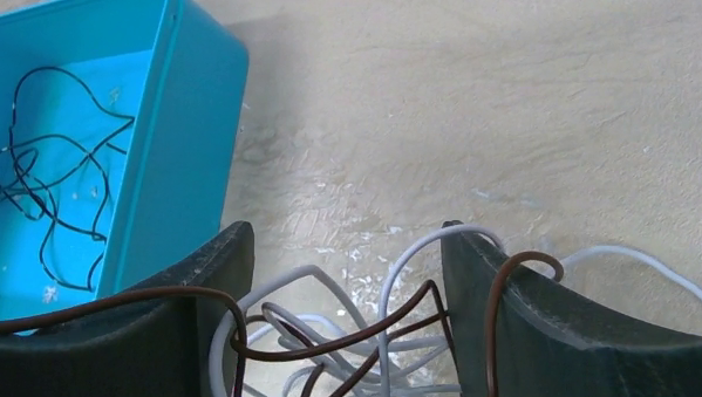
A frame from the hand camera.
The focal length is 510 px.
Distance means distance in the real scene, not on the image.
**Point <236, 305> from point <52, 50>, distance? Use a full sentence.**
distance from point <236, 305> to point <52, 50> is roughly 28.8 centimeters

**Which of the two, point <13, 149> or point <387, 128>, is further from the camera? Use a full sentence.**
Measured from the camera, the farther of point <13, 149> and point <387, 128> is point <13, 149>.

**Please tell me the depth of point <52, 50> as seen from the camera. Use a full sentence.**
From the viewpoint of this photo, point <52, 50> is 32.2 centimeters away.

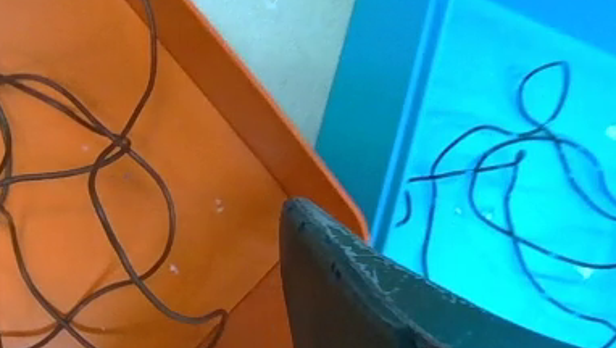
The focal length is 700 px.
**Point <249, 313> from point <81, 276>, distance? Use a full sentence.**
distance from point <249, 313> to point <81, 276> is roughly 6.4 centimeters

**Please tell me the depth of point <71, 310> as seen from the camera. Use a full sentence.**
From the viewpoint of this photo, point <71, 310> is 24.6 centimeters away.

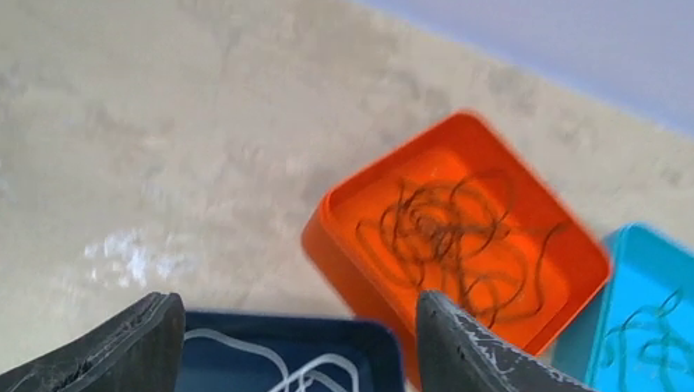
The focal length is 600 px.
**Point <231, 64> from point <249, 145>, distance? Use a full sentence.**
distance from point <231, 64> to point <249, 145> is roughly 8.6 centimeters

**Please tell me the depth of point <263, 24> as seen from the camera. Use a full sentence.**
From the viewpoint of this photo, point <263, 24> is 57.0 centimeters away.

